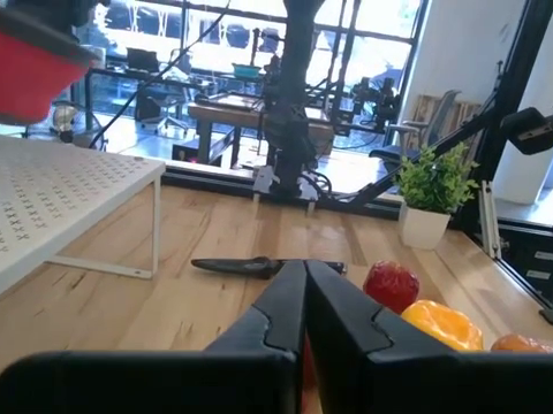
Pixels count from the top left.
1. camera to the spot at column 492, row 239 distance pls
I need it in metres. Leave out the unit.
0.65
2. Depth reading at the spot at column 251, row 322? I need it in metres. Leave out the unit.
0.07
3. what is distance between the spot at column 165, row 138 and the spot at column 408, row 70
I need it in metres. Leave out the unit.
2.48
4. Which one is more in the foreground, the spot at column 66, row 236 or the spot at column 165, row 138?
spot at column 66, row 236
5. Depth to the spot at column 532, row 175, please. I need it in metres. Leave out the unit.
3.65
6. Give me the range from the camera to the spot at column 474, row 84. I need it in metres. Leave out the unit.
3.70
